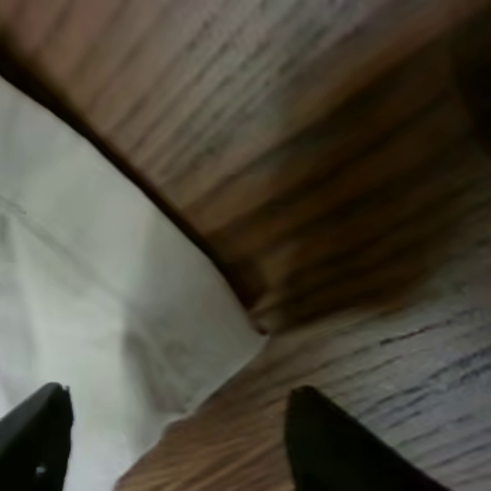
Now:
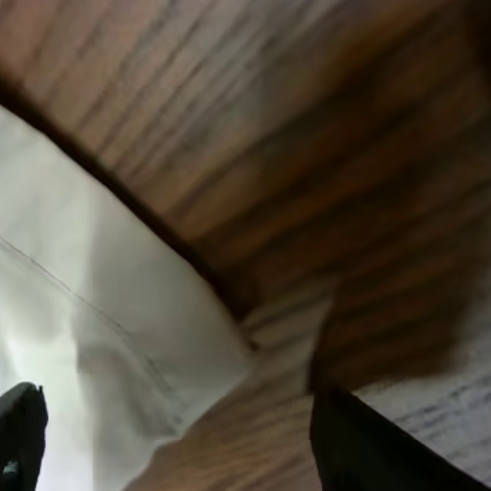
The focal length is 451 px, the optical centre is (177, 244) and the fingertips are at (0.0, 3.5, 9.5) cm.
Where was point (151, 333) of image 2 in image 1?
[170, 319]
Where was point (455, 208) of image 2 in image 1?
[437, 210]
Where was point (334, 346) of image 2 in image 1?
[331, 331]
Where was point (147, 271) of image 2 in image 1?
[170, 264]
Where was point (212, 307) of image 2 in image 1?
[226, 297]
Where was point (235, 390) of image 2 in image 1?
[243, 371]
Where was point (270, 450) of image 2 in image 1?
[269, 428]
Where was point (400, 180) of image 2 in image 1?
[391, 186]
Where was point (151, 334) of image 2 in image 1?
[169, 320]
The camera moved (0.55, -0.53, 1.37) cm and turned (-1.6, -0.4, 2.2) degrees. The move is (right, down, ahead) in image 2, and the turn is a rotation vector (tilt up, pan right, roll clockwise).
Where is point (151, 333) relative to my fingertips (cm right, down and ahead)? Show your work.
Match in image 1: (170, 319)
Lens distortion: small
With the camera's turn undone = (170, 319) rotated by (1.6, 0.4, -2.2) degrees = (176, 306)
Disparity in y = 306 - 333 = -27 px
Pixels from centre = 306 - 244 = 62 px
Depth = (focal length × move down - pixels from centre × move ahead) / disparity = (451 × (-0.53) - 62 × 1.37) / (-27) = (-239.03 - 84.94) / (-27) = -323.97 / (-27) = 12.0 cm
Right of the camera = (x - centre x) × depth / focal length = (151 - 177) × 12.0 / 451 = -0.7 cm
Down from the camera = (y - centre y) × depth / focal length = (333 - 244) × 12.0 / 451 = 2.4 cm
Offset = (right, down, depth) - fingertips = (-0.7, 2.4, 12.0) - (0.0, 3.5, 9.5) = (-0.7, -1.1, 2.5) cm
Would the fingertips close on that exact spot? no
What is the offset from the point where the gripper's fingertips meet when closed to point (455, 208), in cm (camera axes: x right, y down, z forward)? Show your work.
Match in image 1: (437, 210)
Lens distortion: small
With the camera's turn undone = (437, 210) rotated by (1.6, 0.4, -2.2) degrees = (440, 187)
Disparity in y = 187 - 208 = -21 px
Pixels from centre = 187 - 244 = -57 px
Depth = (focal length × move down - pixels from centre × move ahead) / disparity = (451 × (-0.53) - (-57) × 1.37) / (-21) = (-239.03 - (-78.09)) / (-21) = -160.94 / (-21) = 7.7 cm
Right of the camera = (x - centre x) × depth / focal length = (455 - 177) × 7.7 / 451 = 4.7 cm
Down from the camera = (y - centre y) × depth / focal length = (208 - 244) × 7.7 / 451 = -0.6 cm
Offset = (right, down, depth) - fingertips = (4.7, -0.6, 7.7) - (0.0, 3.5, 9.5) = (4.7, -4.1, -1.8) cm
Would the fingertips close on that exact spot? no
